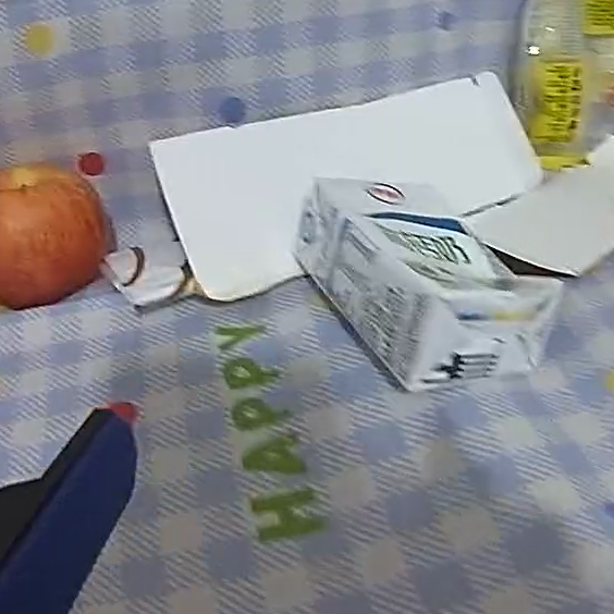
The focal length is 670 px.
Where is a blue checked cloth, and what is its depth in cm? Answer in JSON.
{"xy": [345, 589], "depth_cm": 18.6}
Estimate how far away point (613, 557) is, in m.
0.184
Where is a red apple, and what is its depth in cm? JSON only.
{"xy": [28, 236], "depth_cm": 28.2}
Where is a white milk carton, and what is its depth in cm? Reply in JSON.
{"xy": [428, 290], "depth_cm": 22.4}
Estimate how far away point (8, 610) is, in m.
0.063
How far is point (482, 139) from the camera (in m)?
0.385
